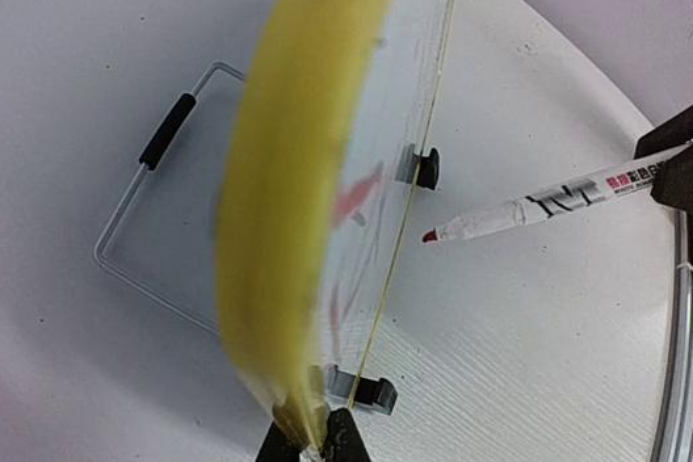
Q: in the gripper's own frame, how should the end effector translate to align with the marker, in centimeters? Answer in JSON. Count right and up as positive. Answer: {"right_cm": 8.5, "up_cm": 3.4}
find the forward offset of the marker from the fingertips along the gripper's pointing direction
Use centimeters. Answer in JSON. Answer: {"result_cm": 5.3}
